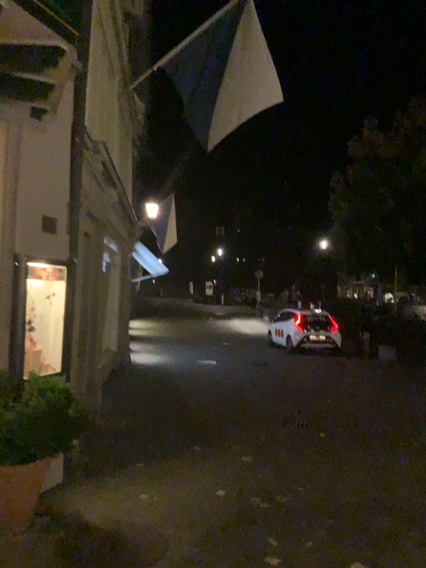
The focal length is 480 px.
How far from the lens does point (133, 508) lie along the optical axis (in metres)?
3.73

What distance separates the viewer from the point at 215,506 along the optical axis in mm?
3844

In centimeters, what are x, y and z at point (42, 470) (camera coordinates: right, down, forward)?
(-116, 131, 325)

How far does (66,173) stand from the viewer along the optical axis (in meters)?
4.12

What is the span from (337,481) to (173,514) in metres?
1.67

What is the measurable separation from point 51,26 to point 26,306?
2.07 m

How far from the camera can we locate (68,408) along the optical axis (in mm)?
3238

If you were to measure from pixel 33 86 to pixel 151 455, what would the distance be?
142 inches

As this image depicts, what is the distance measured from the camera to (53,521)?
3.40 m

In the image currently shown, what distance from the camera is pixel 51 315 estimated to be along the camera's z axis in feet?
13.6

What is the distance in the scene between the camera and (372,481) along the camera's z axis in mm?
4461

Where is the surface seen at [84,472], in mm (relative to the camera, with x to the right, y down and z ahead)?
(-1193, 1818, 4445)

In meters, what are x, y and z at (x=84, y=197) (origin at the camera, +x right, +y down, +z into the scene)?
(-1.25, -0.79, 4.66)

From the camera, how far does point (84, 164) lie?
449cm

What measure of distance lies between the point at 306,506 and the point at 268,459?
106 cm

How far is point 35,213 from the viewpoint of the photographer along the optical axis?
3830 millimetres
